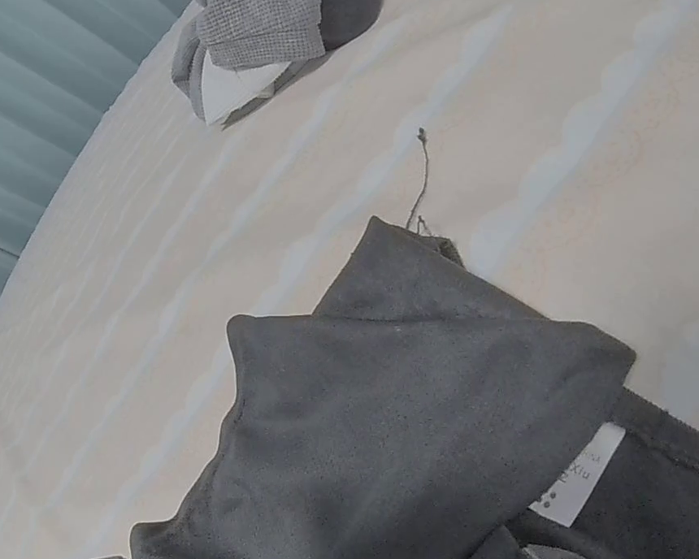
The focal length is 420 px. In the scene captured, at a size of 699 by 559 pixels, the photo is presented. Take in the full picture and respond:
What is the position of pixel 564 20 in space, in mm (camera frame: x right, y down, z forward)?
(101, -124, 176)

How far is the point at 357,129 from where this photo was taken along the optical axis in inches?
9.00

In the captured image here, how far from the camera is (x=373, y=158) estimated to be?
208 millimetres

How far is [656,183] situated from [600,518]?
104mm

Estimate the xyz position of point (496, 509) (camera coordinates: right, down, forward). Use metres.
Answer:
(0.041, 0.061, 0.101)

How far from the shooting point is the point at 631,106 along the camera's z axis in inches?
5.45

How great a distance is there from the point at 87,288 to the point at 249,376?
0.341 metres

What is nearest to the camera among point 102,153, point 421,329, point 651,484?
point 651,484

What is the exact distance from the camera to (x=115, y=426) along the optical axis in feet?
0.820

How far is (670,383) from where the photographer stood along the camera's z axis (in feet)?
0.315

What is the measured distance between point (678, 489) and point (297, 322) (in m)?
0.140

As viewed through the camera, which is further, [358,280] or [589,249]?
[358,280]

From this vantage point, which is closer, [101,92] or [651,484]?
[651,484]

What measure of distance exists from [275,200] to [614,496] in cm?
21.4

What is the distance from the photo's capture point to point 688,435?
0.086 m

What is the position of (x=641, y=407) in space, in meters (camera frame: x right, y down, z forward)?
(0.078, 0.031, 0.096)

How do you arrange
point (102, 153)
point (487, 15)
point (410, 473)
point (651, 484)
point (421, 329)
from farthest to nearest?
point (102, 153), point (487, 15), point (421, 329), point (410, 473), point (651, 484)

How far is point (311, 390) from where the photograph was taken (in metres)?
0.157

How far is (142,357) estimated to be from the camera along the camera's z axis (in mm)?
263

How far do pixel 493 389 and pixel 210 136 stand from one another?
0.333 meters

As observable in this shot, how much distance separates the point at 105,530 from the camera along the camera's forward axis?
0.683 feet

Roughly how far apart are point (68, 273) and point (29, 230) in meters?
1.056

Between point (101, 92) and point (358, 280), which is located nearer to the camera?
point (358, 280)
